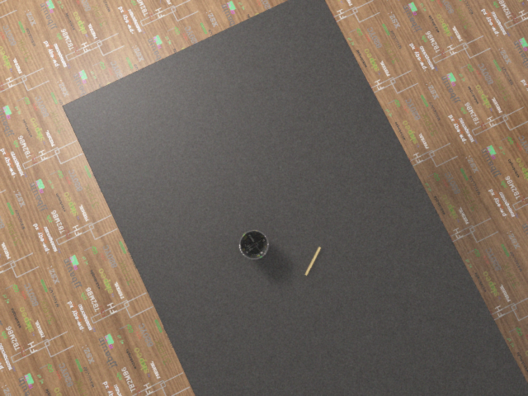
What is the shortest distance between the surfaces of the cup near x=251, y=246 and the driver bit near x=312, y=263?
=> 0.108 meters.
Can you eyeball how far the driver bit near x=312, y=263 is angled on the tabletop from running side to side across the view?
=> 62 degrees.
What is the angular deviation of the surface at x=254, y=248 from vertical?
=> 88 degrees.
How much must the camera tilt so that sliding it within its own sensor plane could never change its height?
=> 6 degrees.
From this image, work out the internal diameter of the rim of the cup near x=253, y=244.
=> 0.059 meters.
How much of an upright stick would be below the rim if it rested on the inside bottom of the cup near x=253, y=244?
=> 0.067 meters.
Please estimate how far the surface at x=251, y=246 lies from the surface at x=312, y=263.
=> 0.146 meters.
